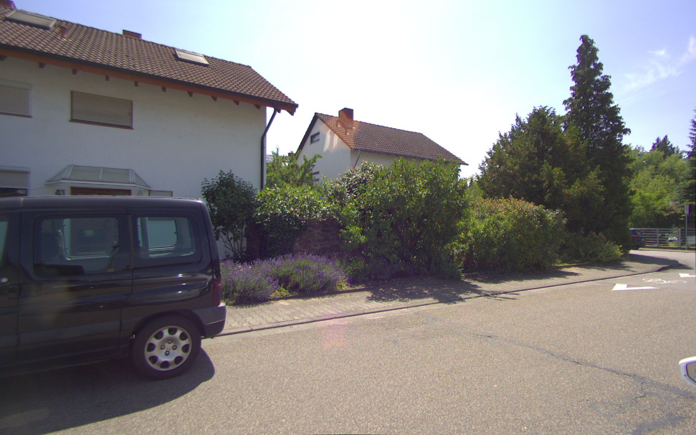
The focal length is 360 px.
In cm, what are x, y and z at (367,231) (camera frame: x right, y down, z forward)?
(44, 28, 954)

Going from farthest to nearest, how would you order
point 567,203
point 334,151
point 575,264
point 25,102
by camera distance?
1. point 334,151
2. point 567,203
3. point 575,264
4. point 25,102

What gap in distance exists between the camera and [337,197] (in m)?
11.1

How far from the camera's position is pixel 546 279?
1006 cm

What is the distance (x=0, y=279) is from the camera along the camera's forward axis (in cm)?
281

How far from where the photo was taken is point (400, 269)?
953 cm

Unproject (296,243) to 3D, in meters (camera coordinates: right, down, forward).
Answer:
(-1.47, 0.59, 9.67)

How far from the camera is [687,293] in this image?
815 centimetres

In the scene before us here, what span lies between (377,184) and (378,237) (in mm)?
1590

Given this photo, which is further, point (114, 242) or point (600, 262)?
point (600, 262)

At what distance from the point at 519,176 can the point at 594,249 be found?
4.34 metres

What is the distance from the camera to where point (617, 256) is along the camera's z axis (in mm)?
16079

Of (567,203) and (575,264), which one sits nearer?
(575,264)

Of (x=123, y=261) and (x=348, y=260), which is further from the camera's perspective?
(x=348, y=260)

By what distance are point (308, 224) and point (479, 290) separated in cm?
469

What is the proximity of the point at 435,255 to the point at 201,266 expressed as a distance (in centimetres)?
762

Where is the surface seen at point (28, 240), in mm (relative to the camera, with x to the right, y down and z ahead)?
(-2727, 163, 3025)

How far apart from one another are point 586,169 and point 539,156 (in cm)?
214

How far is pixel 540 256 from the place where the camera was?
12.1 m

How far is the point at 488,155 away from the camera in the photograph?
1865 centimetres

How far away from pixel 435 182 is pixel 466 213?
1405 mm

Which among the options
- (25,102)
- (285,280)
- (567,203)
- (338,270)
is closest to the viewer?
(285,280)

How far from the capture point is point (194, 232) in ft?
12.3
